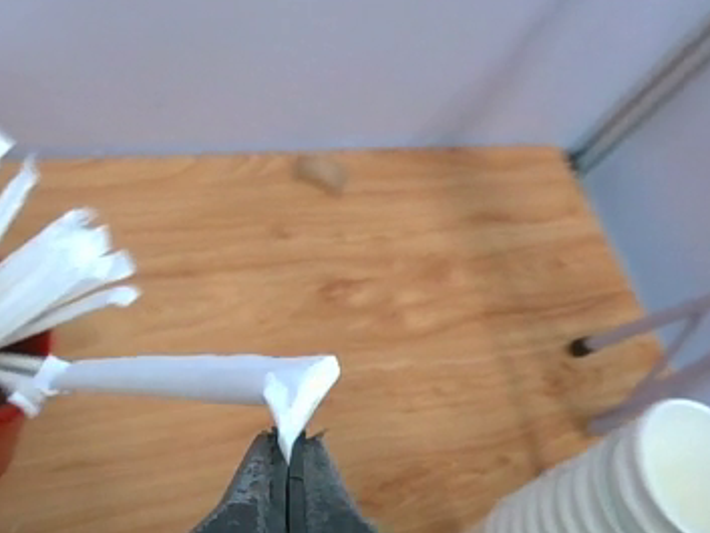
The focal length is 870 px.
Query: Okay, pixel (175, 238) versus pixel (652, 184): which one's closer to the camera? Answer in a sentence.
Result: Of pixel (175, 238) and pixel (652, 184), the shallower in depth is pixel (175, 238).
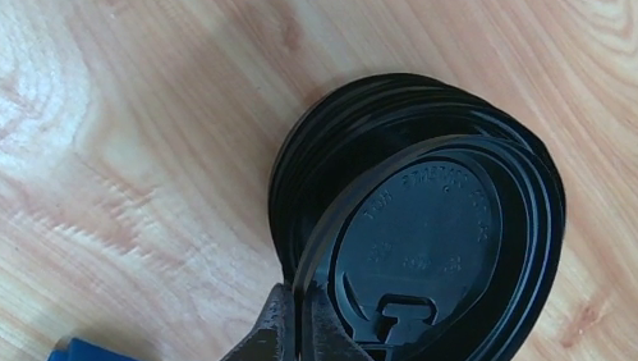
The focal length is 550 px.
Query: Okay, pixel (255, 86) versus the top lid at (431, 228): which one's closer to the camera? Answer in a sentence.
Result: Of pixel (255, 86) and the top lid at (431, 228), the shallower in depth is the top lid at (431, 228).
